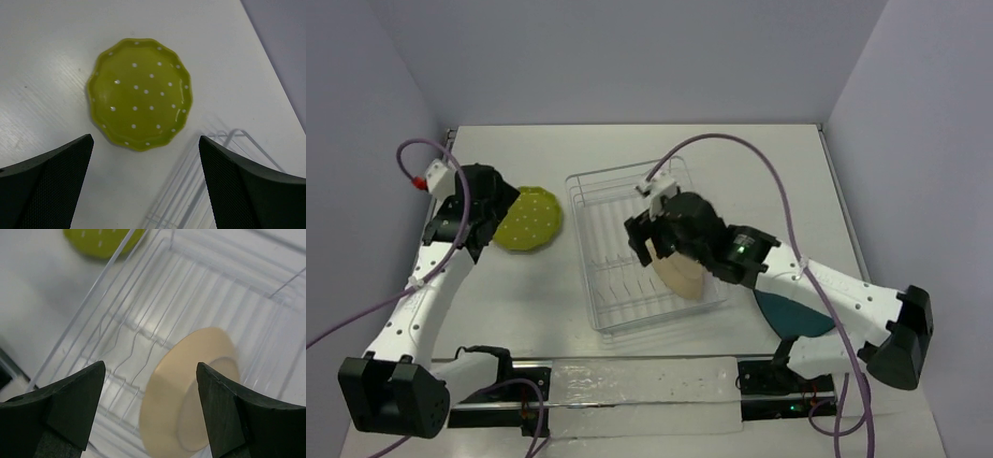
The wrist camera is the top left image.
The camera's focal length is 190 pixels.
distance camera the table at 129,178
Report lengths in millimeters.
336 mm
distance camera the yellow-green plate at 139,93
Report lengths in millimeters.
333 mm
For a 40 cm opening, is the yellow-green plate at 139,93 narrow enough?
Yes
